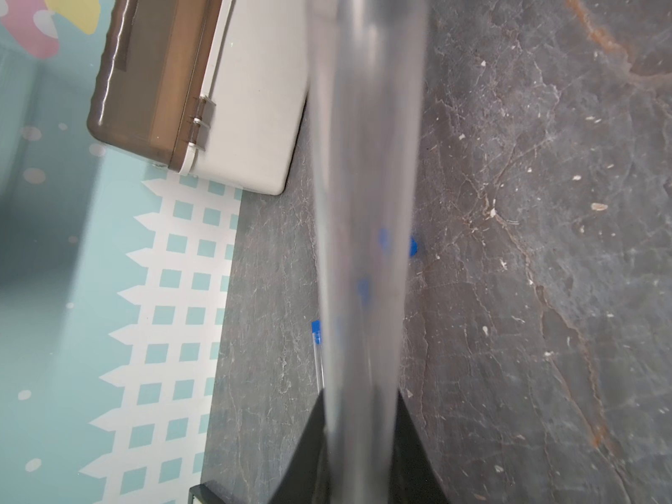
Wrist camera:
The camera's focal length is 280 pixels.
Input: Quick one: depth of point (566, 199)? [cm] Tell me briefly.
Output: The camera is separated from point (566, 199) by 14.8 cm.
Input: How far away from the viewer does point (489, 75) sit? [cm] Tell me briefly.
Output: Point (489, 75) is at a depth of 19.5 cm.
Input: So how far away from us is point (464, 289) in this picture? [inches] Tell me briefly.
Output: From the viewpoint of this photo, point (464, 289) is 7.4 in away.
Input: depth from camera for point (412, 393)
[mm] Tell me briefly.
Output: The depth of point (412, 393) is 207 mm.
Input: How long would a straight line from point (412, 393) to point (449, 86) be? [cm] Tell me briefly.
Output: Measured in 3D, the distance from point (412, 393) to point (449, 86) is 22.9 cm.
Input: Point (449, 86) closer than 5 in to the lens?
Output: No.
